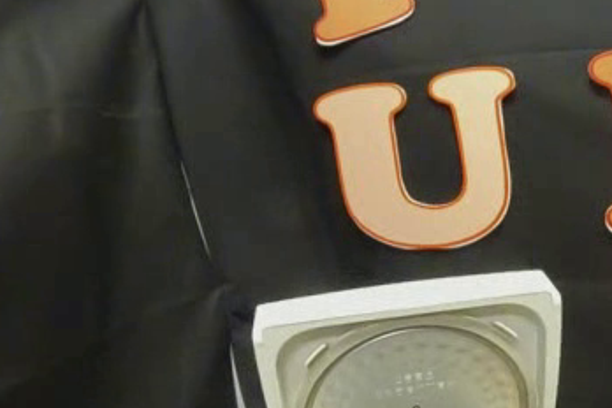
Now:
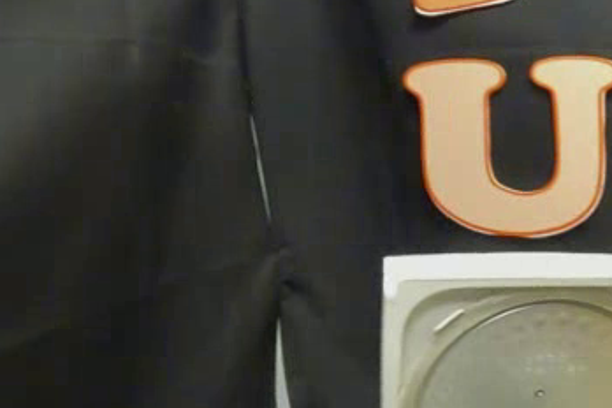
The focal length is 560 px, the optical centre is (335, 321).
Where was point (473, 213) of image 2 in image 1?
[394, 231]
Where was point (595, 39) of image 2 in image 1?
[488, 47]
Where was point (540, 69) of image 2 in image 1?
[438, 85]
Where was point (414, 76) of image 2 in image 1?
[322, 106]
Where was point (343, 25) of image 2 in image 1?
[255, 61]
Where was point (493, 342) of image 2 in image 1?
[360, 369]
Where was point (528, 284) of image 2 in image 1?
[384, 315]
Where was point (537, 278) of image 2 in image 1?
[392, 309]
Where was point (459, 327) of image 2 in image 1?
[327, 360]
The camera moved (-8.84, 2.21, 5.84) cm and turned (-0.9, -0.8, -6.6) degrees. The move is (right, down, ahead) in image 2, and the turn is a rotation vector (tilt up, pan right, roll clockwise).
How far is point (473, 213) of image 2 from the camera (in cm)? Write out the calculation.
Same point in image 1: (394, 231)
Lens distortion: too large to triangulate
Estimated depth ≈ 83.7 cm
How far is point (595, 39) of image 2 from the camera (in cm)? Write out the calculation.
Same point in image 1: (488, 47)
Lens distortion: too large to triangulate
Estimated depth ≈ 65.4 cm
